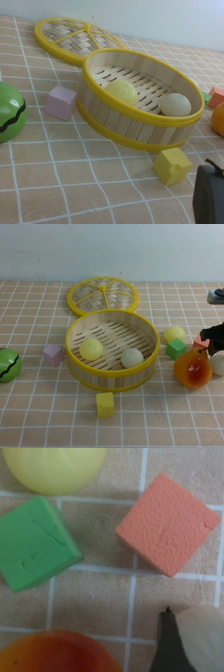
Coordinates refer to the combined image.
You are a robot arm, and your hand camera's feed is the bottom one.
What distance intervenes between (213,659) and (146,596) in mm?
56

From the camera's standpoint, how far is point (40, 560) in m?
0.142

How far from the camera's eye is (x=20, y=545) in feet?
0.472

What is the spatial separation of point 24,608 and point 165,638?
114 millimetres

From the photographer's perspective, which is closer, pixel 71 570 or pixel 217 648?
pixel 217 648

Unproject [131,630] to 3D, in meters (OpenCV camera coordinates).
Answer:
(0.012, 0.044, 0.173)

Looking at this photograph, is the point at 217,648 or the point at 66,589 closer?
the point at 217,648

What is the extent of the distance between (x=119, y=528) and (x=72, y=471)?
39mm

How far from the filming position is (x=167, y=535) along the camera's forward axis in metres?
0.139

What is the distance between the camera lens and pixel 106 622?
0.175 meters

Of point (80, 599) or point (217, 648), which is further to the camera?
point (80, 599)

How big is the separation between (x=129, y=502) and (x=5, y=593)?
98mm

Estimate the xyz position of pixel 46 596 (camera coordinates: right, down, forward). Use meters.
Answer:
(-0.041, 0.023, 0.178)

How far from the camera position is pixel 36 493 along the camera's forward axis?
178 millimetres

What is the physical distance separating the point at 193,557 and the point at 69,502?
0.083 m

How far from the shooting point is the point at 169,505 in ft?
0.459

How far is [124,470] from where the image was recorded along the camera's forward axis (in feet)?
0.575

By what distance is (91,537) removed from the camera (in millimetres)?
176

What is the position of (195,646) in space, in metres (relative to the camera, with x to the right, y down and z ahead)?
(0.039, 0.041, 0.132)

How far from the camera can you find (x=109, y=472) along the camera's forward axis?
0.176 metres
